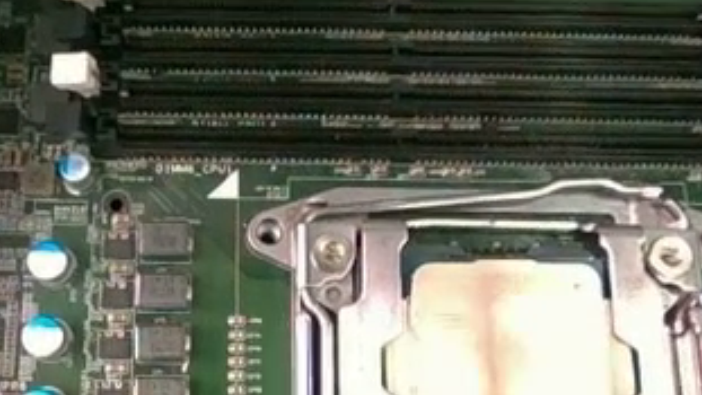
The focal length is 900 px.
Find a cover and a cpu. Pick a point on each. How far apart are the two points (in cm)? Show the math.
Cover: pixel (687, 375), depth ≈ 17.7 cm
Cpu: pixel (513, 371), depth ≈ 17.4 cm
Difference across the image ≈ 3.6 cm
Depth difference = 17.7 - 17.4 = 0.3 cm
Total distance = sqrt(difference across the image^2 + depth difference^2) = sqrt(3.6^2 + 0.3^2) = 3.6 cm
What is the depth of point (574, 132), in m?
0.194
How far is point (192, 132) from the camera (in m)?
0.193
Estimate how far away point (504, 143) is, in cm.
19.3
